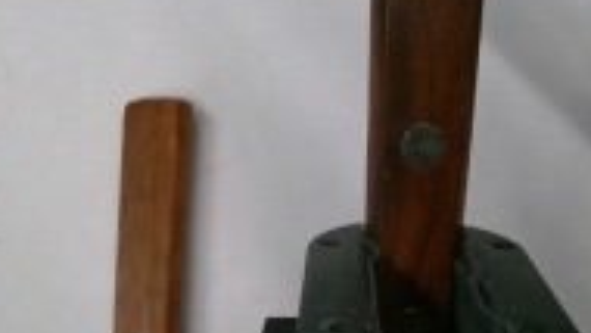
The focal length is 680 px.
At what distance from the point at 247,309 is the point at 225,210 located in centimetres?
2.5

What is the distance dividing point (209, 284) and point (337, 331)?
0.088 metres

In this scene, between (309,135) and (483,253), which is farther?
(309,135)

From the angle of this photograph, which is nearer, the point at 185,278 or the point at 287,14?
the point at 185,278

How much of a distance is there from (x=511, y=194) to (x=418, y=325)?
76mm

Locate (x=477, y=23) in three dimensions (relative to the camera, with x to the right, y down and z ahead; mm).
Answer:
(21, -16, 78)

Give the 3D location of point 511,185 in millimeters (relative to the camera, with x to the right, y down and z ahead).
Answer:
(50, 4, 154)

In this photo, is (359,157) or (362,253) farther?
(359,157)

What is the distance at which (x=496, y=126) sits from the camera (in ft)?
0.525

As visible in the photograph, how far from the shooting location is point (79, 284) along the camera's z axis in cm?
16.0

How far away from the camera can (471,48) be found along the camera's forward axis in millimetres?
79

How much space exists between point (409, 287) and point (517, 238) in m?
0.072

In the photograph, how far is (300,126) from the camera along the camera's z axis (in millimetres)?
167

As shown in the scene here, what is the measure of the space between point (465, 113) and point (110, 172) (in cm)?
11.0

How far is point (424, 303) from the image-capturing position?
8.7cm

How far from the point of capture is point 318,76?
0.171 metres

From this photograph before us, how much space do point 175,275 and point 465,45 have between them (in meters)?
0.092

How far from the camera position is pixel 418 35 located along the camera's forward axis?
0.259 feet

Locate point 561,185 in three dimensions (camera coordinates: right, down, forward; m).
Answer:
(0.062, 0.004, 0.153)

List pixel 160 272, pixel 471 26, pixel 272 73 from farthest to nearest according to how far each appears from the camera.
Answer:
pixel 272 73 > pixel 160 272 > pixel 471 26

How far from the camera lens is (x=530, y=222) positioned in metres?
0.151

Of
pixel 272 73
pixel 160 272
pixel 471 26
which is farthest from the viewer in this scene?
pixel 272 73

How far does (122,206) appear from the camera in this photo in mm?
155
